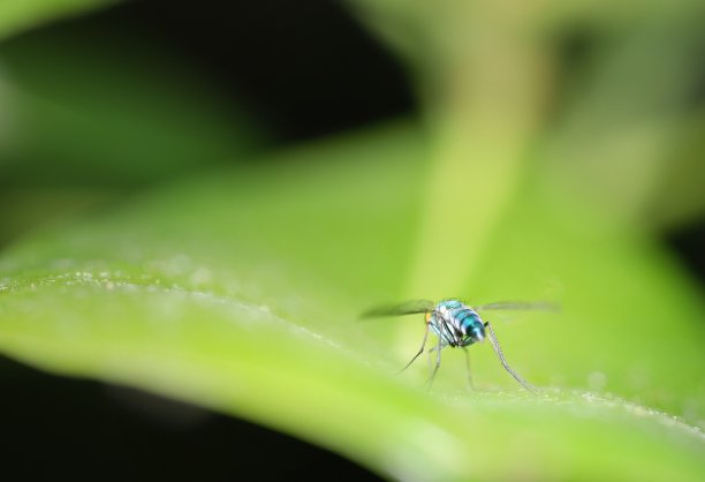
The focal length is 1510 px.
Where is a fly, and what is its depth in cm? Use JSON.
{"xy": [456, 328], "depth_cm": 8.7}
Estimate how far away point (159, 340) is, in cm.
8.1
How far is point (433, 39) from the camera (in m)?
0.13
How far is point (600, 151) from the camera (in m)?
0.13
